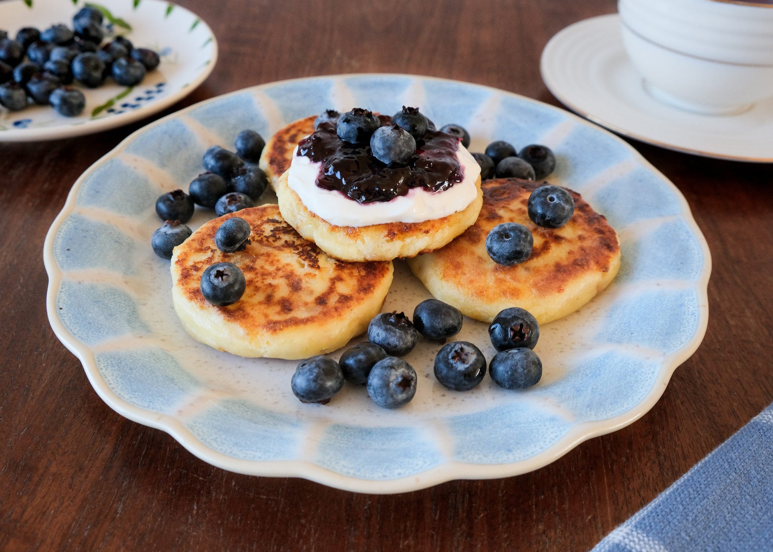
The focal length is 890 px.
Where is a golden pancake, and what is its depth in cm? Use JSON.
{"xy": [277, 291], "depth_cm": 29.1}
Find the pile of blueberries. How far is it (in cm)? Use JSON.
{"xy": [448, 359], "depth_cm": 27.5}
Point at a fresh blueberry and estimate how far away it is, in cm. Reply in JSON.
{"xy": [393, 333], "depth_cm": 28.0}
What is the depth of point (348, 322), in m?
0.285
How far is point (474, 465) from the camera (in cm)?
24.1
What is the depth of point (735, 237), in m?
0.357
